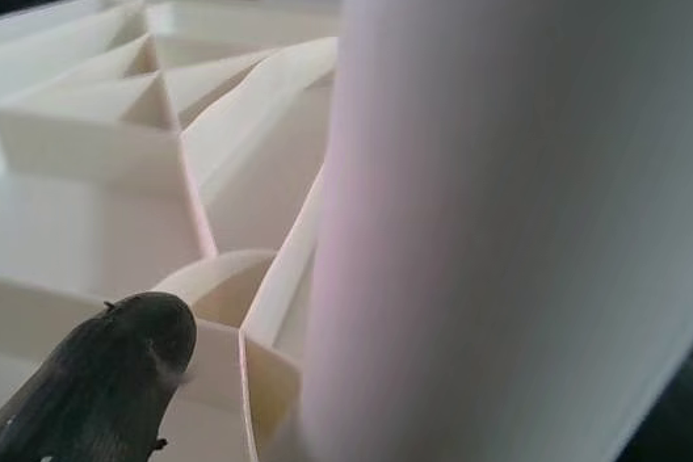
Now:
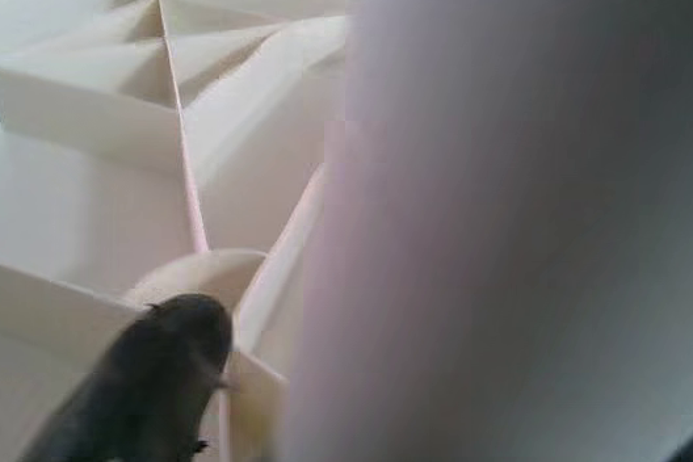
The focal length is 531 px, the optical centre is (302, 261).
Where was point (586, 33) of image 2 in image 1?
out of view
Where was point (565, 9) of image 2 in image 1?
out of view
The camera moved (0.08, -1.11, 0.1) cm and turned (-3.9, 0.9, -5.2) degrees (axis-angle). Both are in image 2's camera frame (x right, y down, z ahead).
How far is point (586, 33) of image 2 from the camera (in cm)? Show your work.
Match in image 1: out of view, so can't triangulate
Depth by eye: about 5.6 cm
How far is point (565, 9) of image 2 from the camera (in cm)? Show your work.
Match in image 1: out of view, so can't triangulate
Depth by eye: about 5.7 cm
